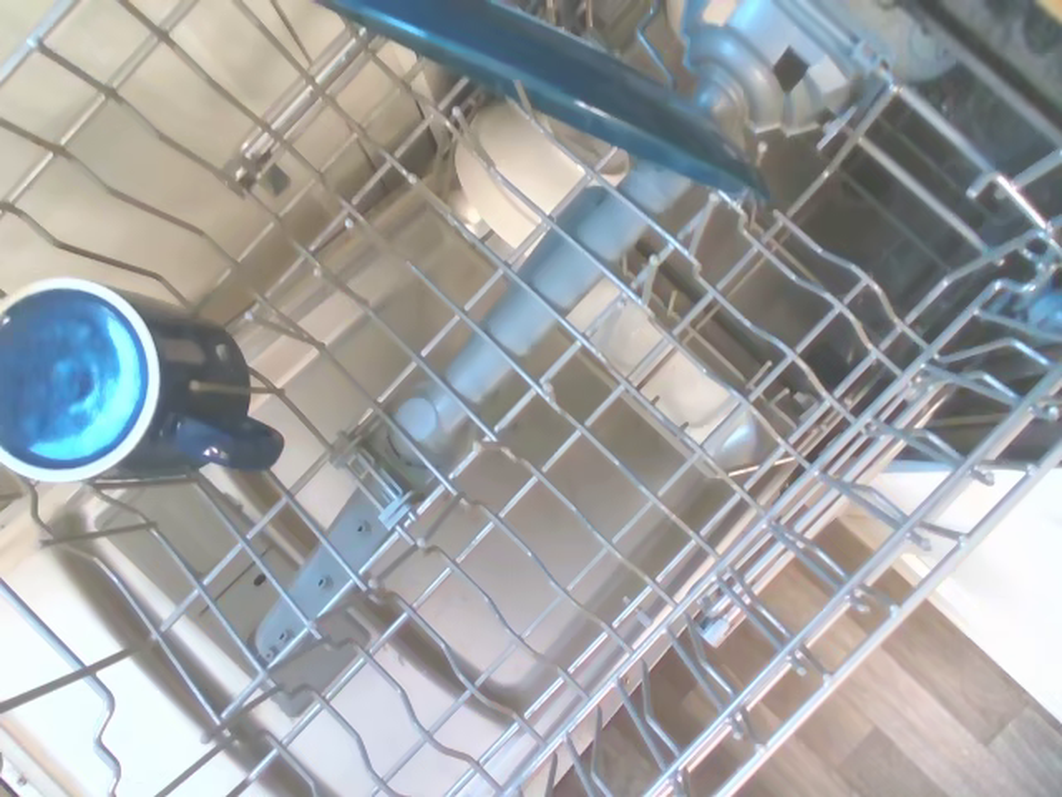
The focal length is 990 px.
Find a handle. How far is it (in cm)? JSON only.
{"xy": [244, 444], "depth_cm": 44.1}
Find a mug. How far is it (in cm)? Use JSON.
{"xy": [123, 386], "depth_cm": 41.5}
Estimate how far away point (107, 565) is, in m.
0.725
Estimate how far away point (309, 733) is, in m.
0.732
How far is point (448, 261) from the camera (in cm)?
79.9
